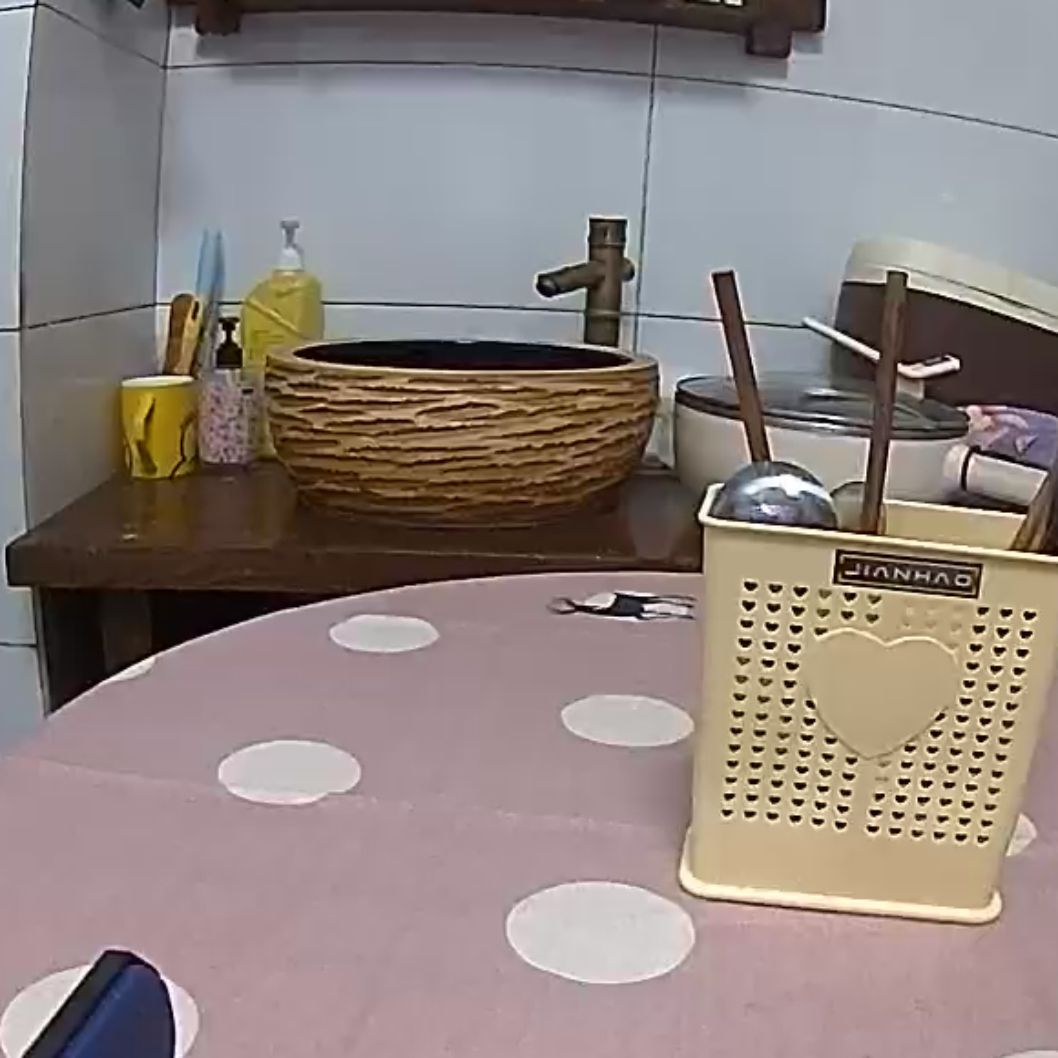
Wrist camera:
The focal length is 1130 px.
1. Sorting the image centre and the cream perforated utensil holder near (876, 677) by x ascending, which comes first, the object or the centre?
the centre
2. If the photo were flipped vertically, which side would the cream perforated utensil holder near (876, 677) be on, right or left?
right
